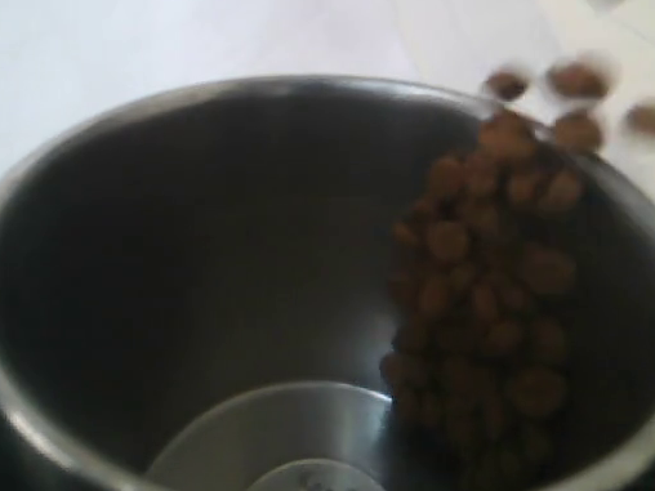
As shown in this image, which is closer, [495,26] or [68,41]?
[68,41]

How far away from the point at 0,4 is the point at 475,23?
0.229m

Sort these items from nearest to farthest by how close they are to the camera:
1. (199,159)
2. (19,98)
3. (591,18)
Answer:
(199,159) < (19,98) < (591,18)

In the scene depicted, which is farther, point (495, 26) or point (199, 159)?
point (495, 26)

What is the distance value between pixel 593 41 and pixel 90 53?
25.2 cm

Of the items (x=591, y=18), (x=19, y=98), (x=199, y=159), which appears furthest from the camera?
(x=591, y=18)

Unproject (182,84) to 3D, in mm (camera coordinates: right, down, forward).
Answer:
(-69, -76, 295)

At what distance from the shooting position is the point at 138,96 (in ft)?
0.955

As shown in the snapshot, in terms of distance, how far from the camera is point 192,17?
0.968ft

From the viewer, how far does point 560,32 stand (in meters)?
0.344

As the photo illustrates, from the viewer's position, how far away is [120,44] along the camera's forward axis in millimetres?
287

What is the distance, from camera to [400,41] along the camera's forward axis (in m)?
0.321

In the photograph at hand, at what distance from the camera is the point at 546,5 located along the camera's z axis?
0.339m

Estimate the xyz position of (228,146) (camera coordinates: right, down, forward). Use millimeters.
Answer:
(-18, -18, 114)

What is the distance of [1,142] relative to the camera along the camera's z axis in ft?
0.908

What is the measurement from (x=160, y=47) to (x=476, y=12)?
0.540ft

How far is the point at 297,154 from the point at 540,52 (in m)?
0.269

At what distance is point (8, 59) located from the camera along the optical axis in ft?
0.902

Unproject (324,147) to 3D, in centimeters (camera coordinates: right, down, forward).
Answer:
(-0.1, -1.8, 11.8)

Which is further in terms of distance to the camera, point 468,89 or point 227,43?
point 468,89

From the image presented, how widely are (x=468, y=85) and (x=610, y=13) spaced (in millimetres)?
75

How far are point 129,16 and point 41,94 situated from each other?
5.3 cm

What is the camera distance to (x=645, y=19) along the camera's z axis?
0.294 m
